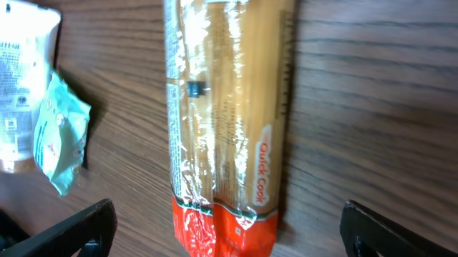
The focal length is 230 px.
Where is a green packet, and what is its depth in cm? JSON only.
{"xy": [61, 128], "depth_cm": 22.6}
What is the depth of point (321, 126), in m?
0.140
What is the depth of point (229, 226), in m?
0.145
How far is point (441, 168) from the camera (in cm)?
11.8
